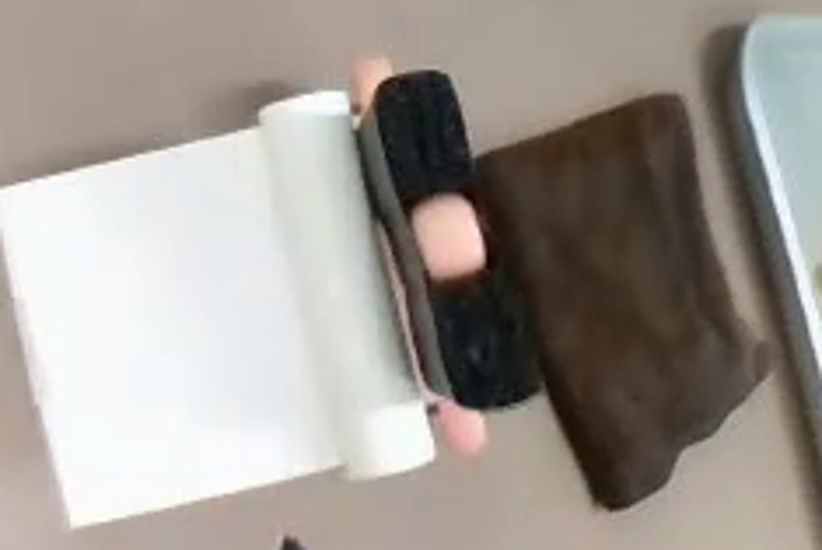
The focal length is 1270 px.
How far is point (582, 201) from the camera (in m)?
0.571
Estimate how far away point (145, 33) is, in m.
0.416
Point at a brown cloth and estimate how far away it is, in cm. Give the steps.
Location: (592, 208)
Edges: (569, 128), (686, 447)
Apparent span = √((686 − 569)² + (447 − 128)²) = 340 px
Actual span ≈ 15.7 cm
Distance = focal length × actual span / apparent span = 1270 × 15.7 / 340 = 58.6 cm
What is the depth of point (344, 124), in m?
0.354
